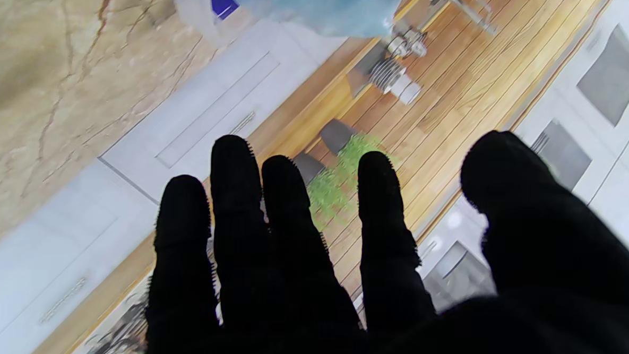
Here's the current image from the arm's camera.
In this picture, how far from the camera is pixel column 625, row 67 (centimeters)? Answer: 61.5
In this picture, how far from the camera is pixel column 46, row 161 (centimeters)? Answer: 31.8
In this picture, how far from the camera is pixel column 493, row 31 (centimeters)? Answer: 56.7
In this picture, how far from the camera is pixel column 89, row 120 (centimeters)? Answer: 31.8
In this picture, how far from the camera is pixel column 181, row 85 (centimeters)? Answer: 42.8
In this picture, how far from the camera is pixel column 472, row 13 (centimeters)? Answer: 56.5
